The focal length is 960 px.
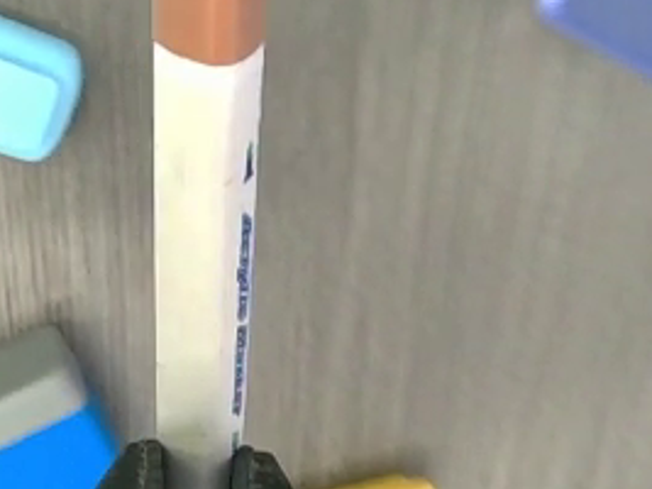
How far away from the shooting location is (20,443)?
0.626 ft

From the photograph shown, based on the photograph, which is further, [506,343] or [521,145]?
[506,343]

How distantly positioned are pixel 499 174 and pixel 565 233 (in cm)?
2.7

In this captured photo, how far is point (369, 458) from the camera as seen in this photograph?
255 millimetres

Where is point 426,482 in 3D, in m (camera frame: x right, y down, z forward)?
(0.027, 0.064, 0.257)

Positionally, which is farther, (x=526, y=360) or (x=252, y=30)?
(x=526, y=360)

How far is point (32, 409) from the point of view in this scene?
189 mm

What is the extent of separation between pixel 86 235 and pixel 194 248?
0.089 metres

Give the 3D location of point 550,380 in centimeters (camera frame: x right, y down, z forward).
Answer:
(6.1, 3.7, 26.5)

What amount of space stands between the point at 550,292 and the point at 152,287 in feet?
0.340

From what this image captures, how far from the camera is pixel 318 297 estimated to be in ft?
0.748

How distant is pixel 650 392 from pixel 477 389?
0.057 meters

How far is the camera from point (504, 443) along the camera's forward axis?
0.885 ft

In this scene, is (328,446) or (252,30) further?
(328,446)

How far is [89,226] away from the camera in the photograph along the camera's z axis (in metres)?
0.200

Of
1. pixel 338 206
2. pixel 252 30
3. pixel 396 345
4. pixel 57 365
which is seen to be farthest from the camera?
pixel 396 345

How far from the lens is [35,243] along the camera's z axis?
7.78 inches

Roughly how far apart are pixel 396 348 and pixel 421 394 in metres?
0.017

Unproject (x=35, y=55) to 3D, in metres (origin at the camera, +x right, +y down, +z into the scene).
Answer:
(-0.051, -0.033, 0.167)

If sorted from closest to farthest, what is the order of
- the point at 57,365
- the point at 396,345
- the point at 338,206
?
the point at 57,365
the point at 338,206
the point at 396,345

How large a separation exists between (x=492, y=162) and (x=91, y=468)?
0.374ft

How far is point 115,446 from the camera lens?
0.226m

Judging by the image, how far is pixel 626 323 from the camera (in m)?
0.265
